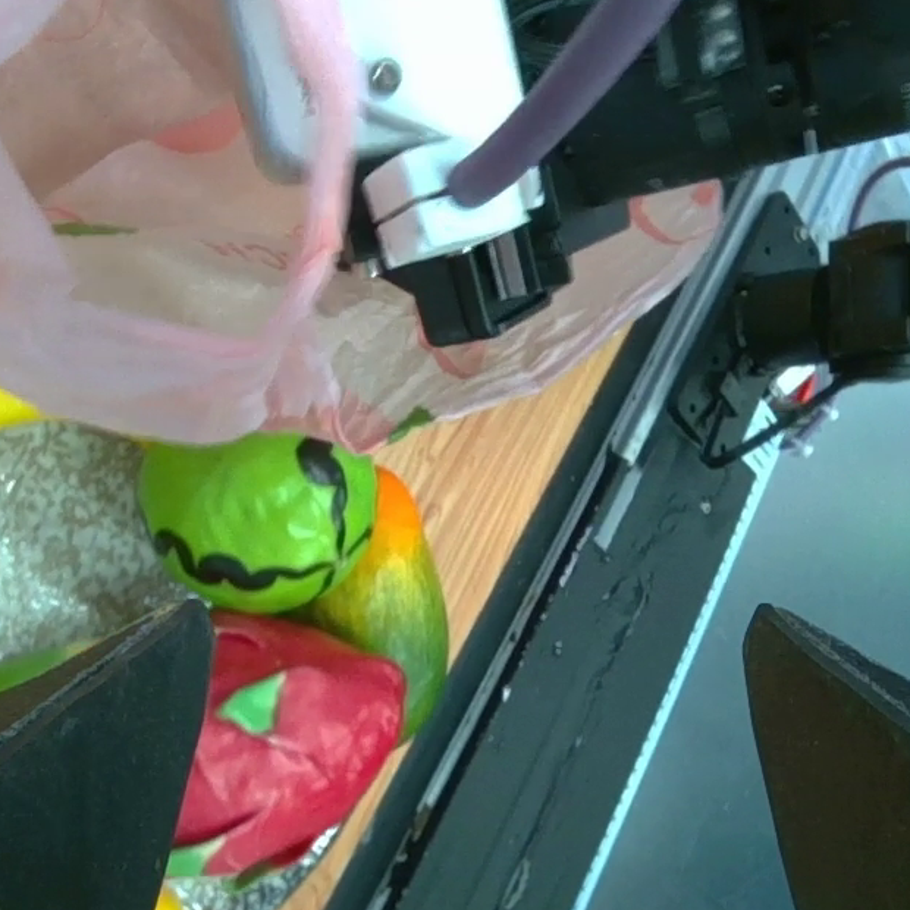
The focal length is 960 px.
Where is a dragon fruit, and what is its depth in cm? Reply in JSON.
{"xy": [291, 731], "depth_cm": 31.2}
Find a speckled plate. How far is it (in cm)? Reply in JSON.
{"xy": [5, 511], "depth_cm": 34.1}
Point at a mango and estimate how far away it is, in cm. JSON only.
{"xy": [394, 599], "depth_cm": 38.2}
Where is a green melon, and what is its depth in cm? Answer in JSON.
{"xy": [256, 517], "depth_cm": 30.7}
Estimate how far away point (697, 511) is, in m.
0.61
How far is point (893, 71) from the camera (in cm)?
19.8
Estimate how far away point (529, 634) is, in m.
0.53
